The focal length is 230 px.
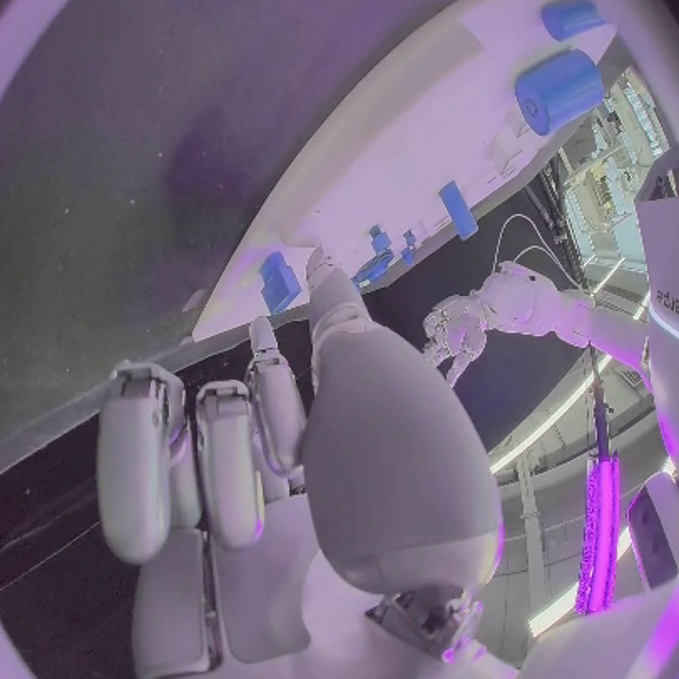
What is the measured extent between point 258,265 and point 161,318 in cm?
6.7

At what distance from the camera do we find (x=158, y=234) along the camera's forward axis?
0.214ft

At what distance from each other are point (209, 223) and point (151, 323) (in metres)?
0.071

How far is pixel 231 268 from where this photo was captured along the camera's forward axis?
0.119m

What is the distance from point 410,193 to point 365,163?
0.067 meters

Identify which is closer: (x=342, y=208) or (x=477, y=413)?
(x=342, y=208)

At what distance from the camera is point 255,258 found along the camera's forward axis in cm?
12.4

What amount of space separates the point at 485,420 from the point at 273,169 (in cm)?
150.2

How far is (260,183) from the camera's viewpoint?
0.267 feet

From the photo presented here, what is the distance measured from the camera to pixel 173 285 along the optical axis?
3.79 inches

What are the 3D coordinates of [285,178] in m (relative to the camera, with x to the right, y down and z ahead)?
(-0.022, -0.056, 0.086)

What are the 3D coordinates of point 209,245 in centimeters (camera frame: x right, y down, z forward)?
(-6.1, -3.7, 9.3)

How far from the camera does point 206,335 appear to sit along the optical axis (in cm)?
17.2

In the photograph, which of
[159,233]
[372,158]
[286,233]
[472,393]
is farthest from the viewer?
[472,393]

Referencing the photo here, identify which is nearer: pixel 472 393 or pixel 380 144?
pixel 380 144

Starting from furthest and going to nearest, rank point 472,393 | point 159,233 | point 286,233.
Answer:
point 472,393 > point 286,233 > point 159,233

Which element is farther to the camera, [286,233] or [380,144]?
[286,233]

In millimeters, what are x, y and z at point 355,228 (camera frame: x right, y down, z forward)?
(11, -60, 146)

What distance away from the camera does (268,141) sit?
0.215ft

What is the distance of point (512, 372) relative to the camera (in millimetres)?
1118

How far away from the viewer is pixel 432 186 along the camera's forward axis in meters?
0.145

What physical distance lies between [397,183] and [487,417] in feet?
4.720

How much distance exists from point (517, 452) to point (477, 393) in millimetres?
1511
